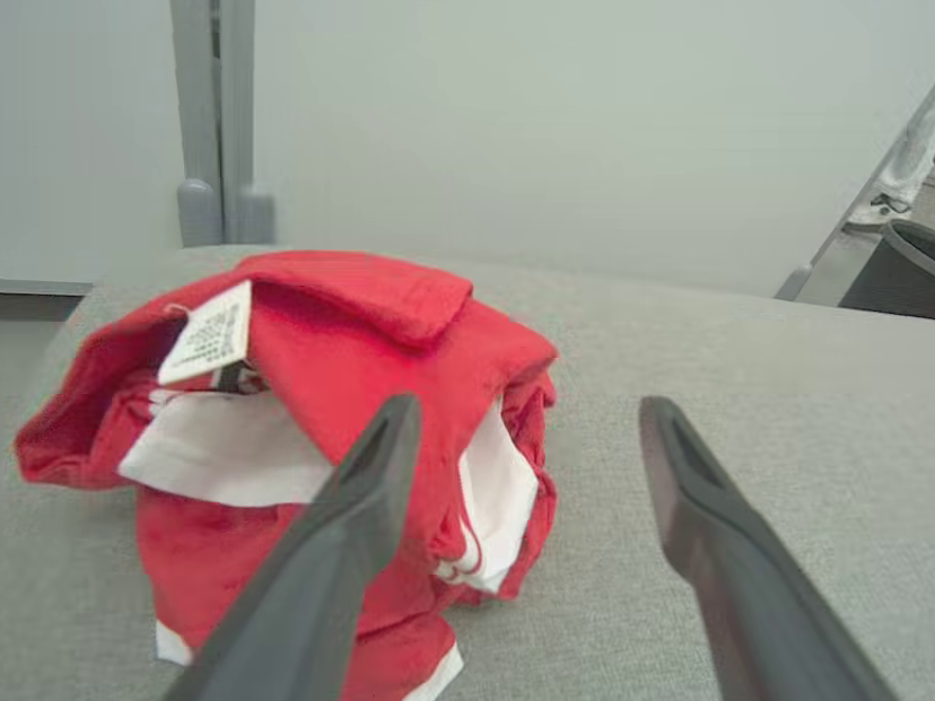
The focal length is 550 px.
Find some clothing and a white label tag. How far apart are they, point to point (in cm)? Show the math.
Clothing: at (370, 329), depth ≈ 18.3 cm
White label tag: at (210, 345), depth ≈ 15.8 cm
Gap across the image ≈ 4.1 cm
Depth gap = 18.3 - 15.8 = 2.5 cm
Distance = √(gap across the image² + depth gap²) = √(4.1² + 2.5²) = 4.8 cm
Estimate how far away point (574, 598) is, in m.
0.247
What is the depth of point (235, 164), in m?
0.653
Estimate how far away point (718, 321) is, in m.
0.487
